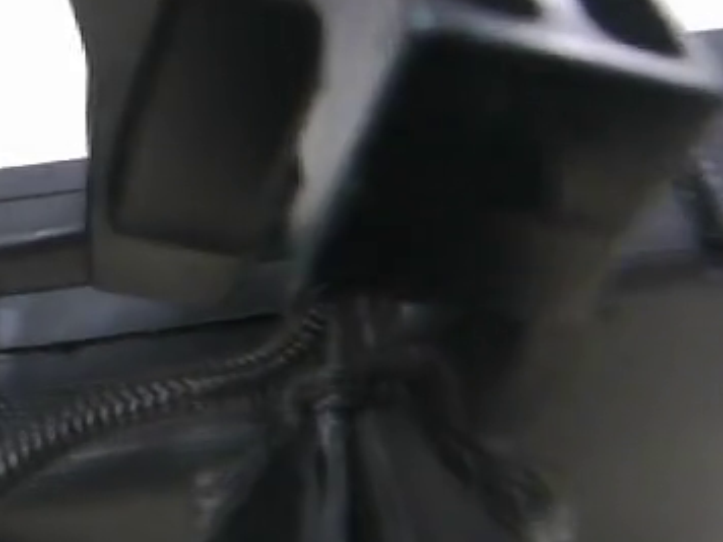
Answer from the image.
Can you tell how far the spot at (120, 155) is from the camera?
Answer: Approx. 0.134 m.
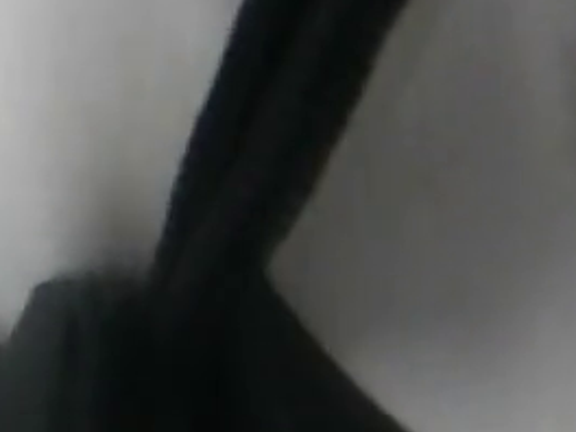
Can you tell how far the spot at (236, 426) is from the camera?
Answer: Approx. 0.097 m.
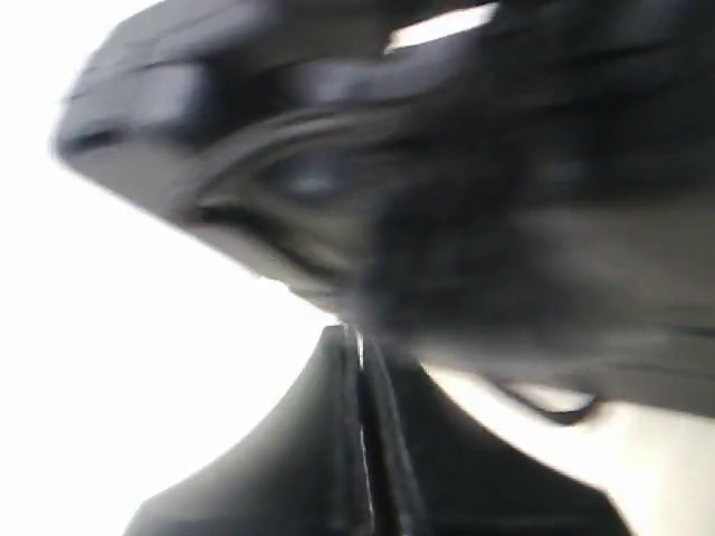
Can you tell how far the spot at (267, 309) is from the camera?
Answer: Approx. 0.446 m.
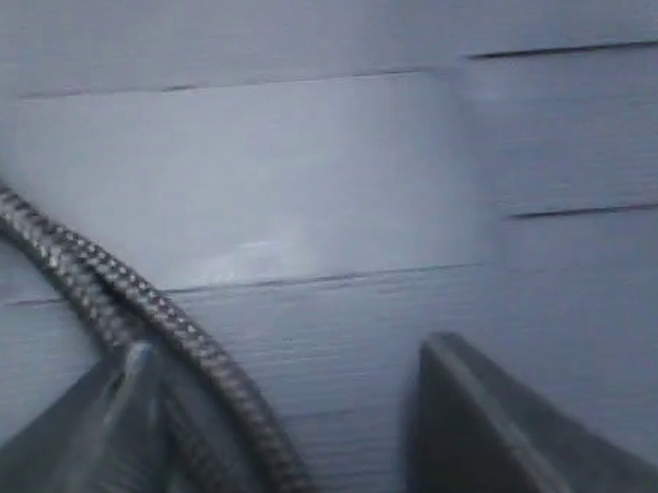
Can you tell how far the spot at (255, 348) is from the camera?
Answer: Approx. 0.141 m.
